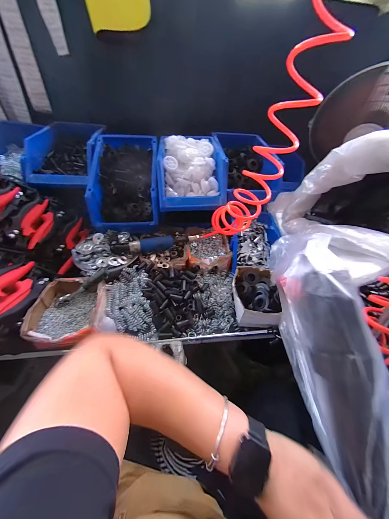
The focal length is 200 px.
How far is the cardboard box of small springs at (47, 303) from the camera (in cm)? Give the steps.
Endpoints: (24, 317), (103, 317)
Physical size ≈ 18.7 cm
Size in the image = 103 − 24 = 79 px
Distance = focal length × physical size / size in the image = 200 × 18.7 / 79 = 47.3 cm
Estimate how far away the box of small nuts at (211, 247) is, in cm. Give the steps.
Endpoints: (184, 251), (231, 252)
Physical size ≈ 15.1 cm
Size in the image = √((231 − 184)² + (252 − 251)²) = 47 px
Distance = focal length × physical size / size in the image = 200 × 15.1 / 47 = 64.3 cm
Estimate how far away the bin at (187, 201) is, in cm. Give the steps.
Endpoints: (193, 136), (193, 211)
Physical size ≈ 24.1 cm
Size in the image = 211 − 136 = 75 px
Distance = focal length × physical size / size in the image = 200 × 24.1 / 75 = 64.3 cm
